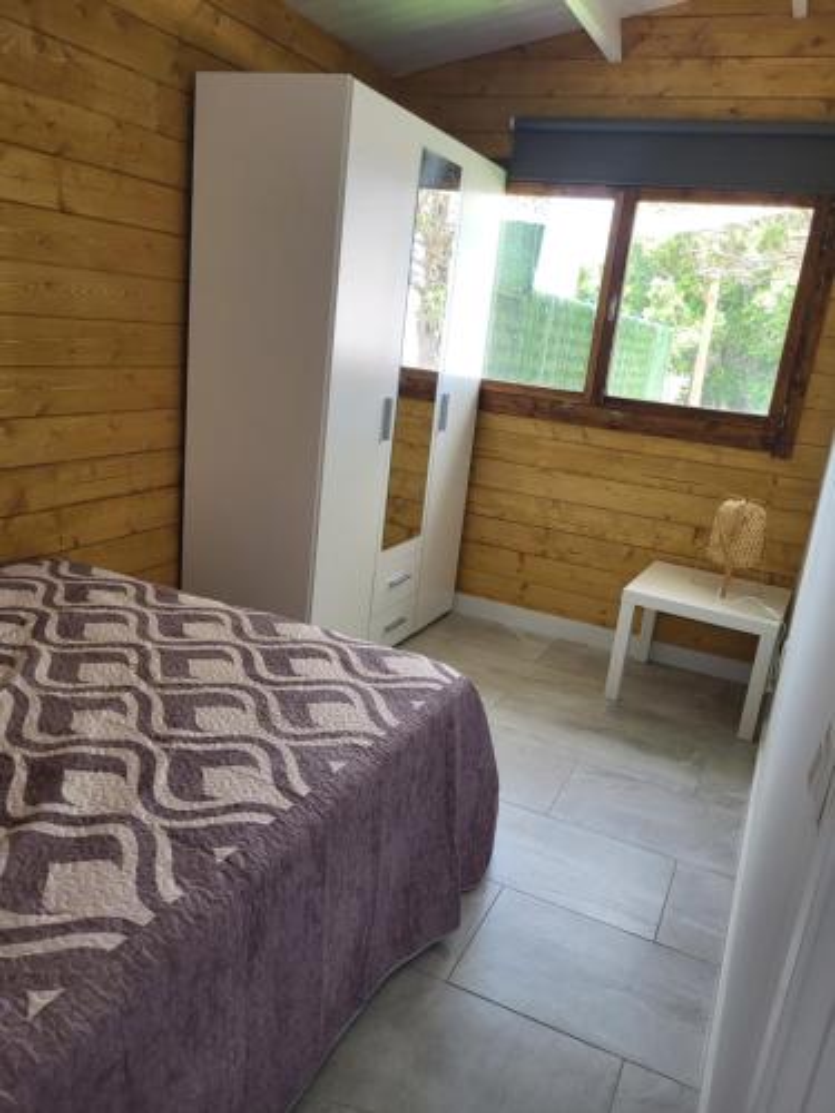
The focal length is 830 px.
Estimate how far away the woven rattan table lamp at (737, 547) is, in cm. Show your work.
Endpoints: (743, 498), (724, 595)
Physical size ≈ 37.4 cm
Size in pixels = √((743 − 724)² + (595 − 498)²) = 99 px
Depth = focal length × physical size / size in pixels = 830 × 37.4 / 99 = 313.6 cm
